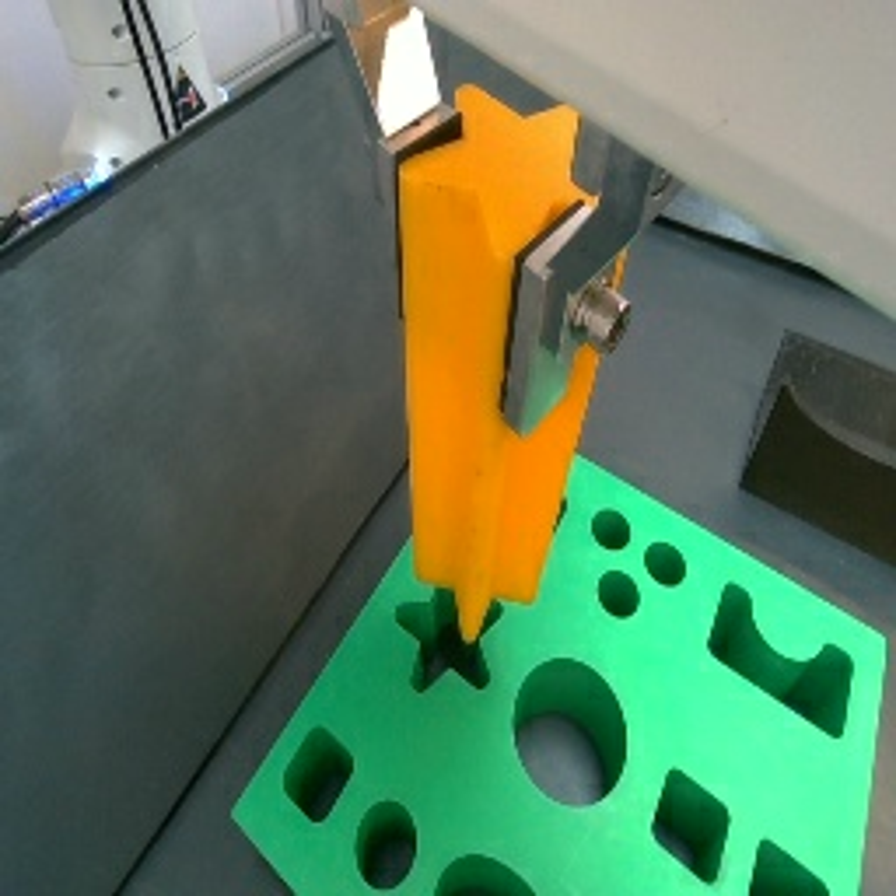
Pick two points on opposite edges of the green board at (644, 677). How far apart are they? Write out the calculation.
True span ≈ 27.1 cm
Endpoints: (323, 677), (880, 677)
Span in the image = 880 - 323 = 557 px
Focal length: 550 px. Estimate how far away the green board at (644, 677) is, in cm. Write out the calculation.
Distance = focal length * true span / span in the image = 550 * 27.1 / 557 = 26.8 cm
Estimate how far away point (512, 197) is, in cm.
12.9
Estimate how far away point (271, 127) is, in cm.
36.3
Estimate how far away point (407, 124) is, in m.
0.14
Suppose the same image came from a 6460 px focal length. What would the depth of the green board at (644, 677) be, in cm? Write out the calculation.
Distance = focal length * true span / span in the image = 6460 * 27.1 / 557 = 314.3 cm
